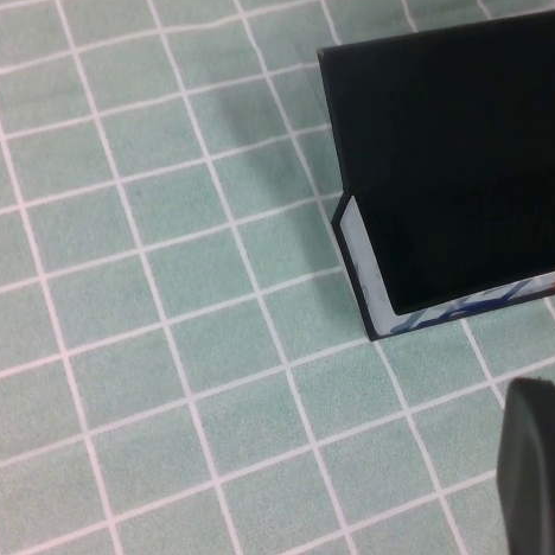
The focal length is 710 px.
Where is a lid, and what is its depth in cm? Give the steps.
Position in the image: (450, 106)
Endpoints: (473, 23), (498, 173)
Span in pixels = √((498 − 473)² + (173 − 23)²) = 152 px
Physical span ≈ 7.6 cm
Depth = focal length × physical span ÷ span in pixels = 710 × 7.6 ÷ 152 = 35.5 cm
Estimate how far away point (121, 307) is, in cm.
35.1
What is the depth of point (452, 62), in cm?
35.1
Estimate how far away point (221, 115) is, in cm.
39.3
